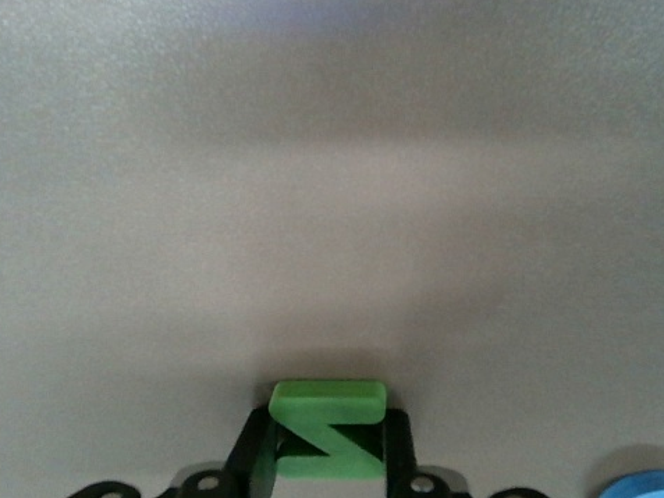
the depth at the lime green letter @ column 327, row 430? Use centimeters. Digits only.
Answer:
14.7
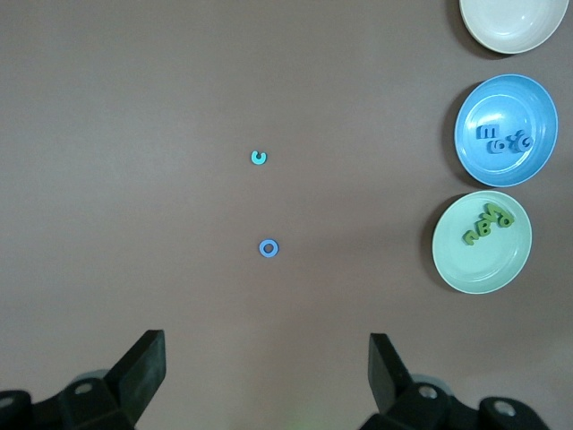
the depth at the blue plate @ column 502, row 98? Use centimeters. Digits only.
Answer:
62.7
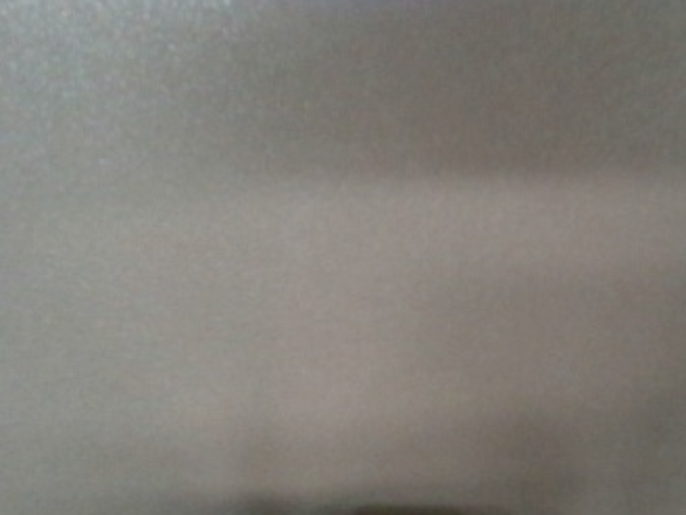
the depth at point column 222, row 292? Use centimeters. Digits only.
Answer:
14.7
